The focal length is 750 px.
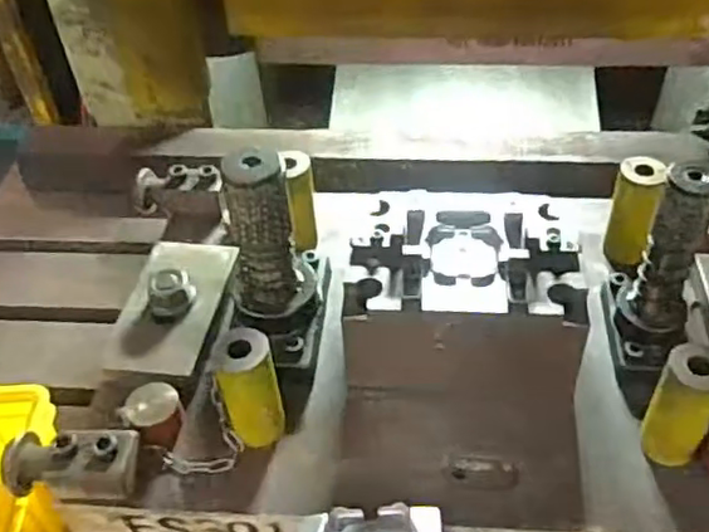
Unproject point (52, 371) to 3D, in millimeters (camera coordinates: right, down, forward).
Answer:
(-343, 120, 864)

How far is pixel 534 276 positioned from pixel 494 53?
9.09 inches

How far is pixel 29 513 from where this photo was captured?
1.962 ft

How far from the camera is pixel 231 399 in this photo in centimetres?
54.6

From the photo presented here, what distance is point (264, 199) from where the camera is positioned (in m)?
0.544

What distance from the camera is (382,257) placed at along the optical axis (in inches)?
22.57

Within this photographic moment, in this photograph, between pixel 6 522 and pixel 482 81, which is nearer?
pixel 6 522

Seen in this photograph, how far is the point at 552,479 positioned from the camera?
55.1cm

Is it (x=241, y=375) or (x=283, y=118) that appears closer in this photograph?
(x=241, y=375)

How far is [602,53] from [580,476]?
1.057 ft

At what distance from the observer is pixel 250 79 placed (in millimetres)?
1278

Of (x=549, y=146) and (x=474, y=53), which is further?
(x=549, y=146)

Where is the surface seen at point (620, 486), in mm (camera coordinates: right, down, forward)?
(193, 159, 537)

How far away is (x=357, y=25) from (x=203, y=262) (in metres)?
0.385

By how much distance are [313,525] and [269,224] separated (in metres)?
0.214

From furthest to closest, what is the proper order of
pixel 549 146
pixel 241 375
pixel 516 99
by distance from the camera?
pixel 516 99
pixel 549 146
pixel 241 375

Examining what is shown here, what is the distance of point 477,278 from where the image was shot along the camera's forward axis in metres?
0.563

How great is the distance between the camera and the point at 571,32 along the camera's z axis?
353mm

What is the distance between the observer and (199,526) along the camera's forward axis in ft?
1.844

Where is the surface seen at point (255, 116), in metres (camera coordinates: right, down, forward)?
(-0.171, -0.261, 1.312)

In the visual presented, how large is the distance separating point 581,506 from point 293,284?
0.281 m

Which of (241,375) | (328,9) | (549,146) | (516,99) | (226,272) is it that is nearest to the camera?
(328,9)

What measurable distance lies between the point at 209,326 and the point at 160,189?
198mm
